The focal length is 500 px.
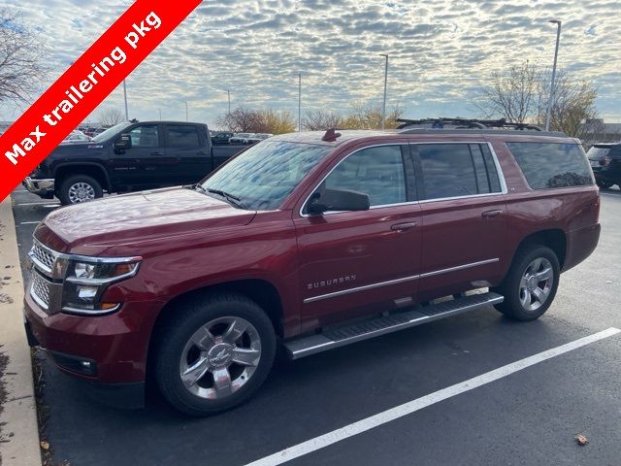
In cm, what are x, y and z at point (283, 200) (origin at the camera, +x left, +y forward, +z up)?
(19, 361, 24)

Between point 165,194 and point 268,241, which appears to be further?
point 165,194

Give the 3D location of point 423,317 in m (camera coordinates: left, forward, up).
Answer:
(-0.96, 4.20, -0.72)

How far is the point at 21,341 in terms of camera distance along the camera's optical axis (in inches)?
165

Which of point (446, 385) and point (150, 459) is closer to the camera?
point (150, 459)

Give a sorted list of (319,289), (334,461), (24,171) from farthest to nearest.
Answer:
(24,171) → (319,289) → (334,461)

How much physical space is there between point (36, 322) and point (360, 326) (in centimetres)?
230

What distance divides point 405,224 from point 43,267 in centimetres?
264

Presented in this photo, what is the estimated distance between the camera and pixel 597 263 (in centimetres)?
759

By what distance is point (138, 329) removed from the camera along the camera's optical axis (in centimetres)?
298

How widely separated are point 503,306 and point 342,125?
129ft

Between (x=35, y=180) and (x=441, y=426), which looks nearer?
(x=441, y=426)

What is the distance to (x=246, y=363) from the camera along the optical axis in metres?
3.45

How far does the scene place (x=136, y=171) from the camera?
35.6 feet

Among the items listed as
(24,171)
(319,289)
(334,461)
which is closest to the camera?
(334,461)

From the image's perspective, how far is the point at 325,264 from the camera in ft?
11.9

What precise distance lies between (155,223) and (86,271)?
510mm

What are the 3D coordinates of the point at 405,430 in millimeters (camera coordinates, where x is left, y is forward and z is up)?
(-615, 3223, -1283)

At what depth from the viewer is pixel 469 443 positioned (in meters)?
3.10

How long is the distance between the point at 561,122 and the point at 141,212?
35.7 metres

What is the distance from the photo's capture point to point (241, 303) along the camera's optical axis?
3330 mm

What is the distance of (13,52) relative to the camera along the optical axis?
12.8 meters

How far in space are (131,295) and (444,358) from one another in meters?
2.71
